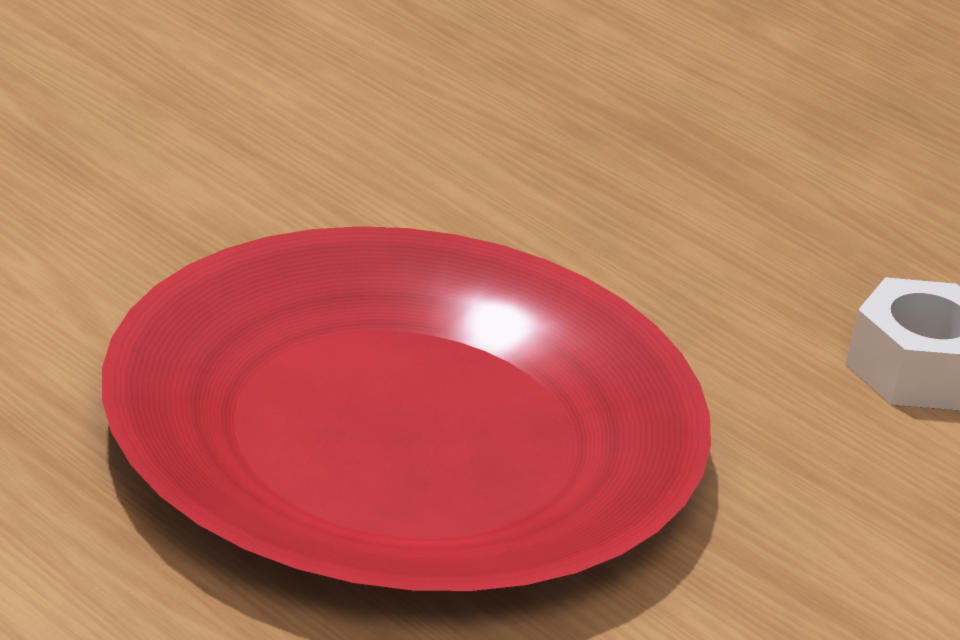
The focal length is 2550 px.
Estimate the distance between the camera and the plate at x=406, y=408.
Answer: 72.4 cm
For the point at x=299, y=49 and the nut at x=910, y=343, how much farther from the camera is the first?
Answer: 14.8 cm
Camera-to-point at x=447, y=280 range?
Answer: 76.6 cm
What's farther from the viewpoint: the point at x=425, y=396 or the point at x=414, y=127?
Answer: the point at x=414, y=127
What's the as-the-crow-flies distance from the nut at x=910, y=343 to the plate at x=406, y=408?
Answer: 15.1 cm
